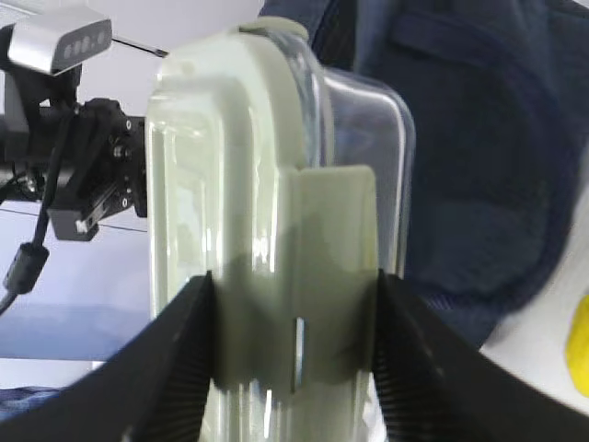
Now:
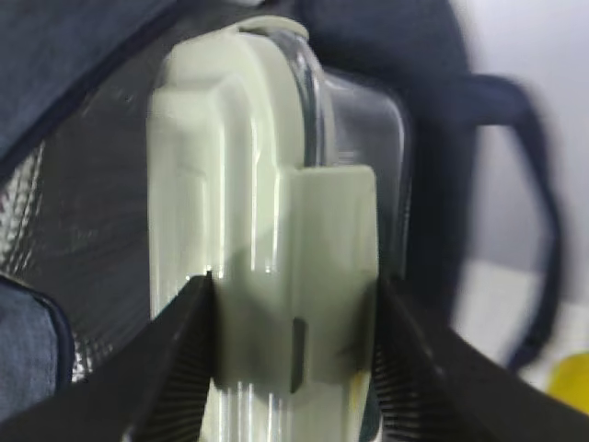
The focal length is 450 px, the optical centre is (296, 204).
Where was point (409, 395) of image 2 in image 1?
on the gripper
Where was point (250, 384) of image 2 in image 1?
moved
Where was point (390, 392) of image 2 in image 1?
on the gripper
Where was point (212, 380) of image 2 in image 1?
on the gripper
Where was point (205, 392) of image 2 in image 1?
on the gripper
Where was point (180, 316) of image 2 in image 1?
on the gripper
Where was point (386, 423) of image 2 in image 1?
on the gripper
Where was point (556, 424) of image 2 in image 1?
on the gripper
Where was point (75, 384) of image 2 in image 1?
on the gripper
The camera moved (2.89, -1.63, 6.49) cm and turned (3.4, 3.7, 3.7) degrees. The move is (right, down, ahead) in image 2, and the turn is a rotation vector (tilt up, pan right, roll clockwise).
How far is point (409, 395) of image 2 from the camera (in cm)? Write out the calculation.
Same point in image 1: it moves with the camera, so can't triangulate
Depth ≈ 8.3 cm
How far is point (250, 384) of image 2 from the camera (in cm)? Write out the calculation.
Same point in image 1: it moved, so can't triangulate
Depth ≈ 10.1 cm
